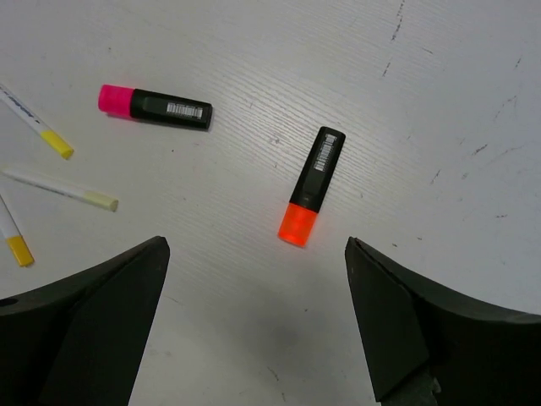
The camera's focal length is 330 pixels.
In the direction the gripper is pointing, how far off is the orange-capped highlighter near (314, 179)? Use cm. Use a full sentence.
Projected onto the approach axis, the distance from the fingertips to the orange-capped highlighter near (314, 179) comes to 11.9 cm.

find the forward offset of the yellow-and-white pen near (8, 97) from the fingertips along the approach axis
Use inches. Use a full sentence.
The approach-axis offset between the TCP and the yellow-and-white pen near (8, 97) is 8.4 in.

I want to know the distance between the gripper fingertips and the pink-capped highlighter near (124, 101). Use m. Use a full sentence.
The pink-capped highlighter near (124, 101) sits 0.229 m from the gripper's fingertips.

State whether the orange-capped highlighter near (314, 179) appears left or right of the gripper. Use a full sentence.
Measured against the claw, the orange-capped highlighter near (314, 179) lies right.

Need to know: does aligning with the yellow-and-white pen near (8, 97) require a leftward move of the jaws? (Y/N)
Y.

